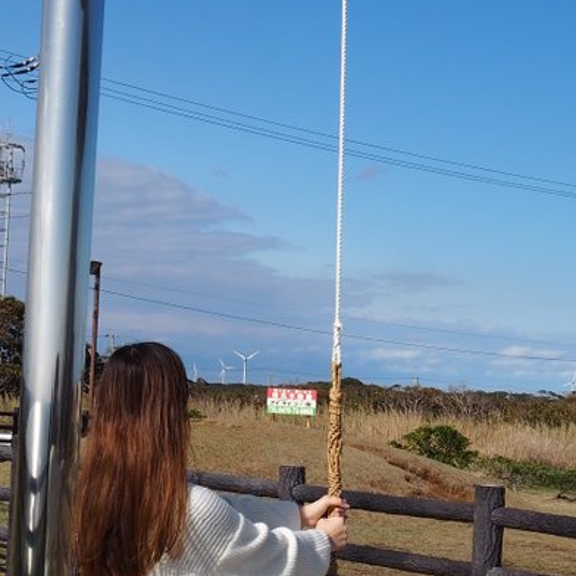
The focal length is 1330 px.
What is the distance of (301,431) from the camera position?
26060 mm

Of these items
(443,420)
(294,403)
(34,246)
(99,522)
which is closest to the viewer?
(99,522)

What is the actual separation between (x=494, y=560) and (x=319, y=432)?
1946 centimetres

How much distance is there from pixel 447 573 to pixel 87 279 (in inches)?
194

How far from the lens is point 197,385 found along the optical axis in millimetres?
46791

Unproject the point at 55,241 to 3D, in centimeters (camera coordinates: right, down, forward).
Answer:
(-56, -11, 320)

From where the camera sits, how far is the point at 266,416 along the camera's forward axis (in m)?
30.5

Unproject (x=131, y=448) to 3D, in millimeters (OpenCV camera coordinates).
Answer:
(-319, 328, 2706)

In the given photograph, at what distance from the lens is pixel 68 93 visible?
3241 millimetres

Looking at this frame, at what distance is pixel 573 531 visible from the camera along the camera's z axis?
268 inches

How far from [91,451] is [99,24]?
1129 mm

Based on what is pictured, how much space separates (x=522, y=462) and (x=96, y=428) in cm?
2640

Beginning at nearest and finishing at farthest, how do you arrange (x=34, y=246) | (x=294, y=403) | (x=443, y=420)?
(x=34, y=246)
(x=294, y=403)
(x=443, y=420)

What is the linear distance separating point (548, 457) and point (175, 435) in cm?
2682

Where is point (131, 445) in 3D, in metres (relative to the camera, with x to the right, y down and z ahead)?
(-0.32, 0.32, 2.71)

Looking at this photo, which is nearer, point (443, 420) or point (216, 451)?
point (216, 451)

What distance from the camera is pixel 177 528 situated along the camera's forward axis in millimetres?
2682

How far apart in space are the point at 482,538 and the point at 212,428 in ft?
58.3

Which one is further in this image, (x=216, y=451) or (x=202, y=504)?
(x=216, y=451)

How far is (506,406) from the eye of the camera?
170 ft

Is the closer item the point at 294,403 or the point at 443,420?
the point at 294,403

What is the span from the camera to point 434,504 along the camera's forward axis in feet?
25.6

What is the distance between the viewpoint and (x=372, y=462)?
76.2 ft
